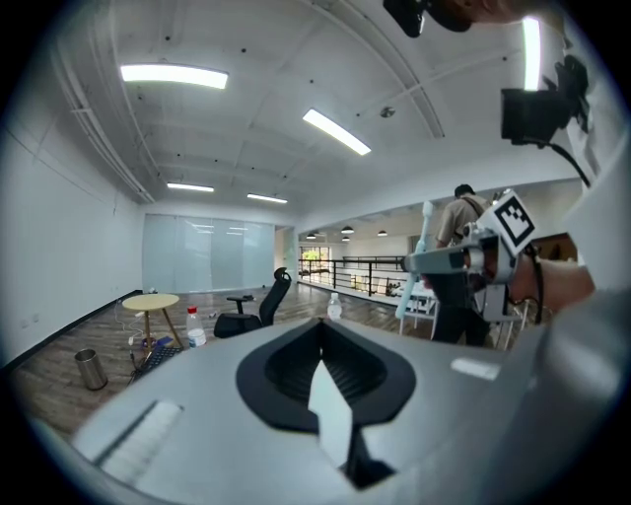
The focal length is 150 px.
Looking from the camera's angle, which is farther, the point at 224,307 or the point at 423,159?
the point at 224,307

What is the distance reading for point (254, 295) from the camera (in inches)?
144.96

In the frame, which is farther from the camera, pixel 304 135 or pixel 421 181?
pixel 304 135

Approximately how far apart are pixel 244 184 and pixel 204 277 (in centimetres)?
302.2

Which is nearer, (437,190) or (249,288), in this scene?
(437,190)

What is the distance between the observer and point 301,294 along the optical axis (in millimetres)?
3751

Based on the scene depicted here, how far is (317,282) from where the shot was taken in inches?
182.83

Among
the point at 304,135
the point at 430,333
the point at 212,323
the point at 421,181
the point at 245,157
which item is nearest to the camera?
the point at 430,333

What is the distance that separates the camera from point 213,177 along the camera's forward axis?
3486 millimetres

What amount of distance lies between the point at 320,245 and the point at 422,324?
12.368 ft

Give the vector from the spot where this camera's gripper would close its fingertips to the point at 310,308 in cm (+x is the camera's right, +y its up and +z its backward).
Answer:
(-11.2, -111.5, -264.9)

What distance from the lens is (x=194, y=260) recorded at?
3.439 metres

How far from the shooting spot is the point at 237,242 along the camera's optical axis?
421.8cm

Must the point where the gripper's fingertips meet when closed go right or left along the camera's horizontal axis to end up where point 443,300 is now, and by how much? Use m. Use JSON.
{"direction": "right", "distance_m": 0.206}

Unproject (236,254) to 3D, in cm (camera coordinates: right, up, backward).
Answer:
(-240.6, -20.1, -417.6)

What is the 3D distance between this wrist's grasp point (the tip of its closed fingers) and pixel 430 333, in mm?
2218

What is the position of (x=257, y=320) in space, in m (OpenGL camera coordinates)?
(-0.610, -0.761, -1.420)

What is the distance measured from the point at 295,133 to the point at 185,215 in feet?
11.803

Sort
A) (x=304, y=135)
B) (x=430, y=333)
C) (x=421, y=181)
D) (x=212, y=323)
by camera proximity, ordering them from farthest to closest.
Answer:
(x=304, y=135)
(x=421, y=181)
(x=212, y=323)
(x=430, y=333)

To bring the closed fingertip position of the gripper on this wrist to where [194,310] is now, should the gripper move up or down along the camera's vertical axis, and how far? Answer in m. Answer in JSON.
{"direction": "down", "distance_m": 0.137}

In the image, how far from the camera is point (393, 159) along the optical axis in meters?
2.574

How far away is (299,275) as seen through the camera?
16.301ft

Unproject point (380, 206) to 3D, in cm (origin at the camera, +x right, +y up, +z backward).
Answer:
(136.0, 88.1, -290.7)

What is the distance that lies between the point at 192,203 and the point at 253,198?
189.8 centimetres

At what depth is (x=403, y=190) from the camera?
248.5 centimetres

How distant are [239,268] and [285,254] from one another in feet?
5.488

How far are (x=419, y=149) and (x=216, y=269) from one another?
18.598 ft
